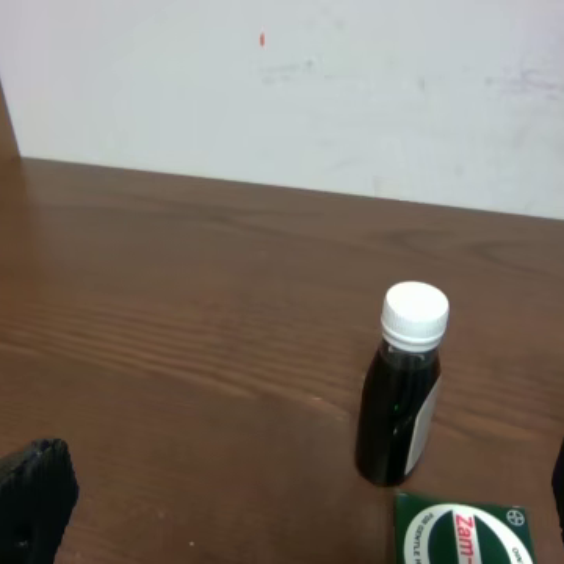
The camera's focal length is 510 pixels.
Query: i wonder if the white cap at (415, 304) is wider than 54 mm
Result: Nope
